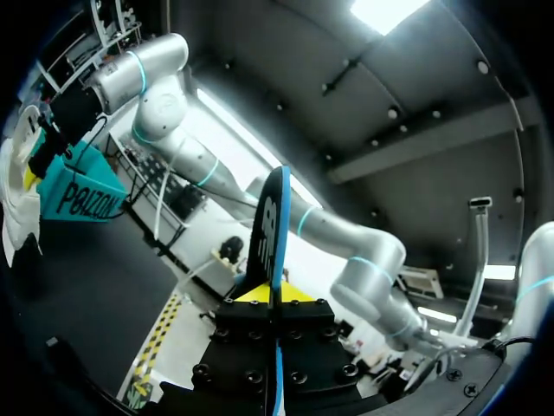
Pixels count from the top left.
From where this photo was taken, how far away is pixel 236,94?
2.96 meters.

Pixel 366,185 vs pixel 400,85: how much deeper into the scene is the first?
1.70 meters.

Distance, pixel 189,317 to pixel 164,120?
2.17 meters.

